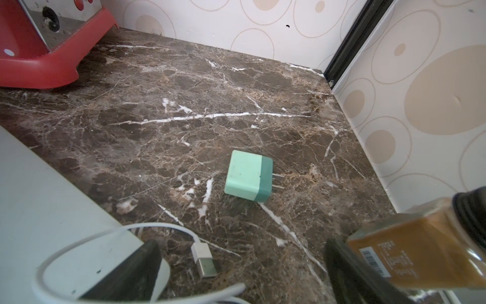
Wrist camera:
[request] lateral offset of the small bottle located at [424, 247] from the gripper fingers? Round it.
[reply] 0.12 metres right.
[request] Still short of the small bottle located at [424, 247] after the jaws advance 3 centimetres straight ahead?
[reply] No.
